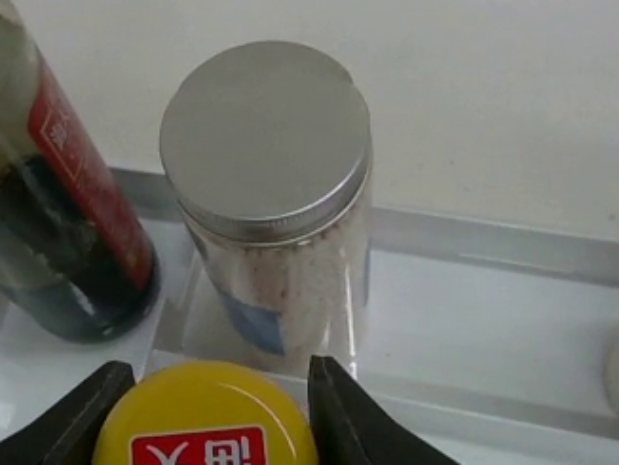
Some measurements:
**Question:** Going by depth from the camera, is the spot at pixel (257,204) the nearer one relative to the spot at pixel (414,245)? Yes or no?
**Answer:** yes

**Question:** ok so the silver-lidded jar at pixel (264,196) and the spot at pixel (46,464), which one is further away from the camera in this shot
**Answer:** silver-lidded jar at pixel (264,196)

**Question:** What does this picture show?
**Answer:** A gripper's dark fingers are around a yellow-topped object with a red label, near a clear jar with a silver lid and a bottle of dark liquid on a pale surface.

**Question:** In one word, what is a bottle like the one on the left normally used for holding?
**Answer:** Liquid

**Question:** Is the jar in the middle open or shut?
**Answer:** The jar is shut.

